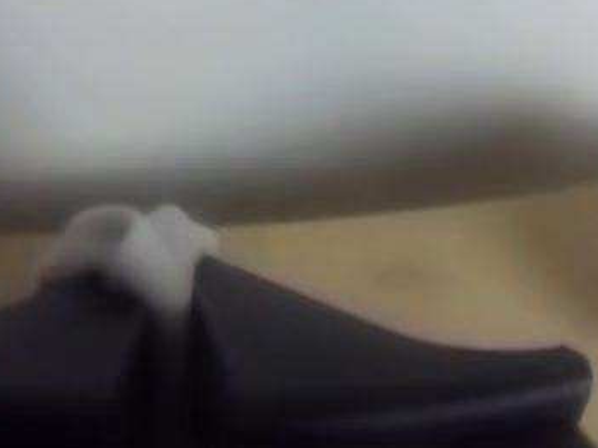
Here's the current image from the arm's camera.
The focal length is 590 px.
At what distance from the camera does the point at 420,2 appear?
=> 34.6 cm
At what distance from the camera does the point at 124,186 appear?
=> 45.2 cm
At what distance from the camera does the point at 38,103 appear?
=> 38.9 cm
At what distance from the camera does the point at 344,16 appear?
=> 35.2 cm
